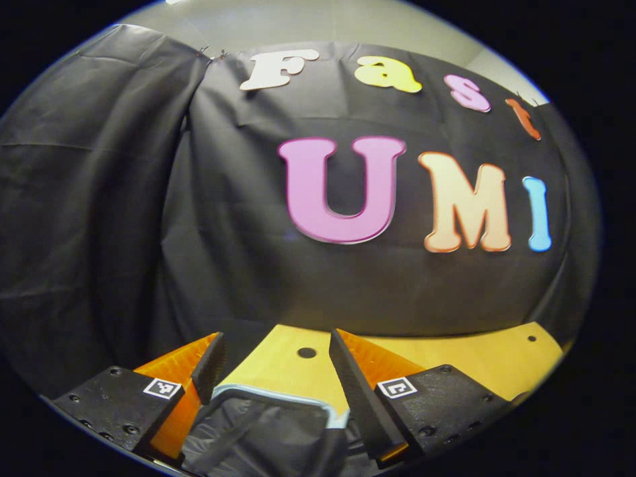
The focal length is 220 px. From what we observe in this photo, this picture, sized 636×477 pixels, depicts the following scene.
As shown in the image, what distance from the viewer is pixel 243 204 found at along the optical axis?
24.42 inches

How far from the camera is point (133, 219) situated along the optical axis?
1.560ft

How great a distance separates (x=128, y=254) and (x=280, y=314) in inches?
21.81

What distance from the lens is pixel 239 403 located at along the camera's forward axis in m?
0.263

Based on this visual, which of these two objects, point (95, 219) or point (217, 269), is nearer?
point (95, 219)

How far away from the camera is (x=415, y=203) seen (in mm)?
512

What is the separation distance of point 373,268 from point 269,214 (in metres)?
0.341

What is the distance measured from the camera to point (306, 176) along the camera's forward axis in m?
0.557

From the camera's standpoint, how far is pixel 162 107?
1.549ft

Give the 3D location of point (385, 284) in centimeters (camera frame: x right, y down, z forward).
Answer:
(19.3, 14.5, 57.4)

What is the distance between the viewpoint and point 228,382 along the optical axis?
35.6 centimetres

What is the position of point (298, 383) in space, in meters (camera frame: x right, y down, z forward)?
(-0.026, 0.379, 0.393)

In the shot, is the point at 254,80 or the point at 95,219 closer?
the point at 95,219

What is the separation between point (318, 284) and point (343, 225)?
210 mm

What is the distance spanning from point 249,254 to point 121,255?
419mm

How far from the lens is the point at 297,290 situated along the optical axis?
64.5 cm

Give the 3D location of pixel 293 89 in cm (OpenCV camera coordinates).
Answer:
(-5.2, -55.9, 55.1)

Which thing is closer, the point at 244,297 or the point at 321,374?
the point at 321,374

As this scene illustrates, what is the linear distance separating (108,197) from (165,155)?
274 mm

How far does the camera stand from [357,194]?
0.544 m

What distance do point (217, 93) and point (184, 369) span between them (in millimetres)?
928
